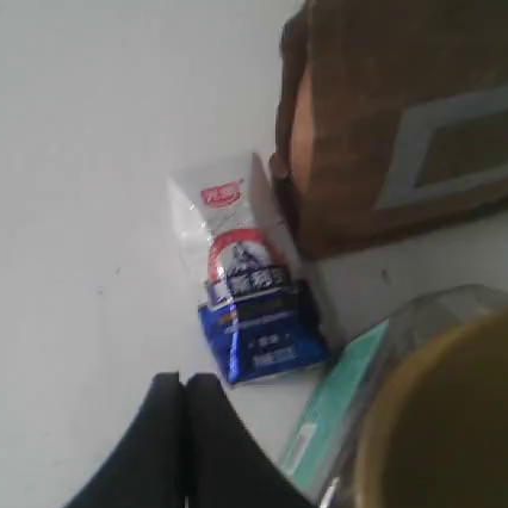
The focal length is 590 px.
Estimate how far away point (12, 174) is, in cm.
33.5
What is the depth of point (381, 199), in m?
0.247
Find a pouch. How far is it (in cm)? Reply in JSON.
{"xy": [417, 118], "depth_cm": 20.2}
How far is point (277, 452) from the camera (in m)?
0.275
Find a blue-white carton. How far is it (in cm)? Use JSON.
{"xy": [248, 286], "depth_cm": 25.0}
